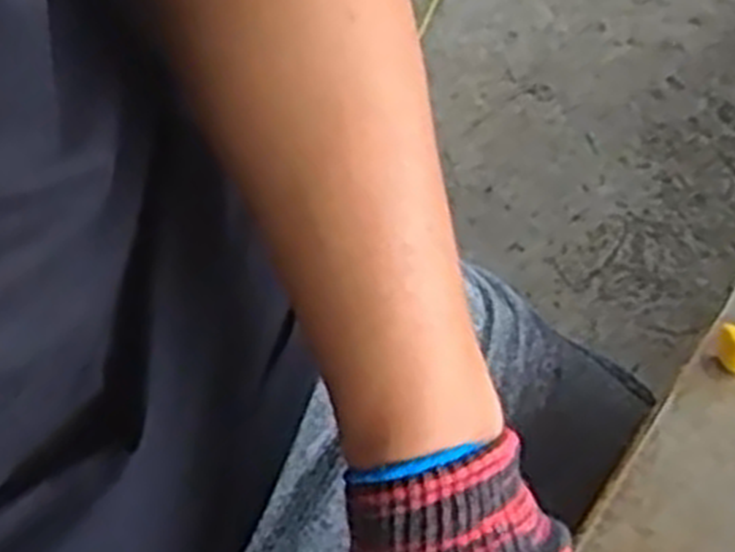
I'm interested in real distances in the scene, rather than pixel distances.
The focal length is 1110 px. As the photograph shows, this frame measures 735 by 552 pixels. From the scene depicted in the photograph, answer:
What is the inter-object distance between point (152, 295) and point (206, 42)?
0.094m

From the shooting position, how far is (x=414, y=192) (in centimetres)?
35.8

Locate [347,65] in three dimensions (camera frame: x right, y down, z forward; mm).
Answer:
(-6, -64, 339)

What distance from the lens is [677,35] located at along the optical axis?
1.559 meters

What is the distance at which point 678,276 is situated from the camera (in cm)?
135.4

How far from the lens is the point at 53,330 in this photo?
0.324 metres

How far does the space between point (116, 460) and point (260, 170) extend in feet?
0.345

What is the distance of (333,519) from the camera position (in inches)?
18.03

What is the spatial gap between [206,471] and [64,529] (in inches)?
2.43

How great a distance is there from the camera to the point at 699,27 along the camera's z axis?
1.554m

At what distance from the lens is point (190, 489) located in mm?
398

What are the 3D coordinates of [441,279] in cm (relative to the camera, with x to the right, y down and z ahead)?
(2.4, 0.1, 36.8)

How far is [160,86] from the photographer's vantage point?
40.6 centimetres

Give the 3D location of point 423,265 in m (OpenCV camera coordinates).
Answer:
(0.018, -0.003, 0.361)

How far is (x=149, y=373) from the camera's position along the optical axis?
0.374m

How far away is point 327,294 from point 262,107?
0.062 m
